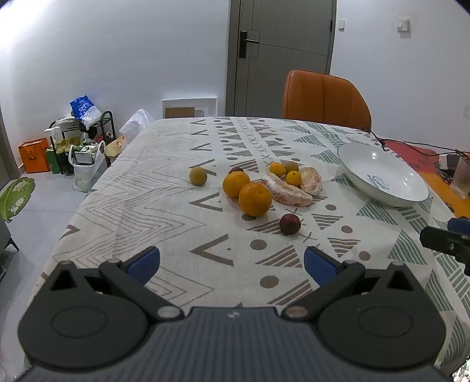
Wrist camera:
Q1. How much is the width of the orange near (255, 197)? (Unit: meters)
A1. roughly 0.040m

Q2. Camera distance of the orange near (255, 197)? (Unit: meters)
A2. roughly 0.260m

Q3. Who's closer to the camera, the green-yellow fruit near (198, 175) or the white plate near (376, 171)?
A3. the green-yellow fruit

Q4. What's the spatial distance between the dark red fruit near (289, 223) and the white plate near (376, 171)? (Unit: meters)
A4. roughly 0.290m

